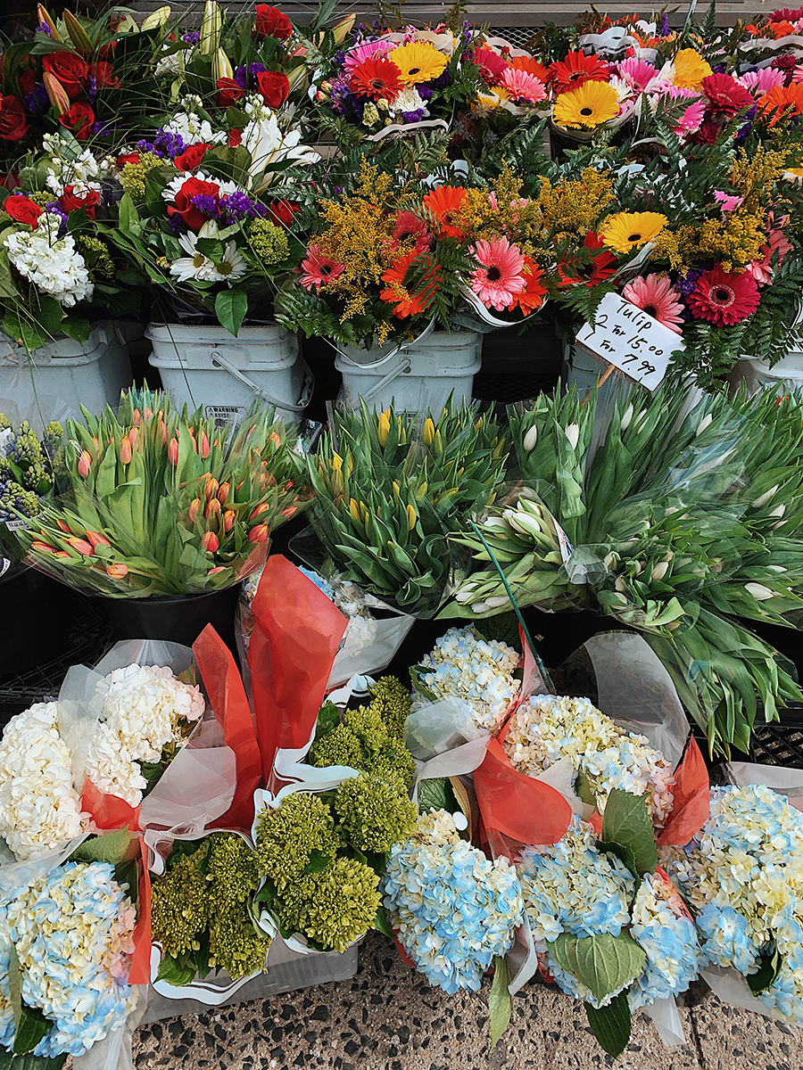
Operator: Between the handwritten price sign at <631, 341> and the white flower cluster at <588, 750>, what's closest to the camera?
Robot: The white flower cluster is closer.
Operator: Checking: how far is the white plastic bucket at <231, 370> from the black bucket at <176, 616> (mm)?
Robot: I'd say 544mm.
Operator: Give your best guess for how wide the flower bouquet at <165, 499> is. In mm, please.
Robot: Just about 431mm.
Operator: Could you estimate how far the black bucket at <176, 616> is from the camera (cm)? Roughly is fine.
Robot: Maybe 130cm.
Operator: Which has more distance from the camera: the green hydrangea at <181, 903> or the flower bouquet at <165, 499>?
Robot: The farther one is the flower bouquet.
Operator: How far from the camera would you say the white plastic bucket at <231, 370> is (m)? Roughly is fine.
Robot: It's about 1.62m away.
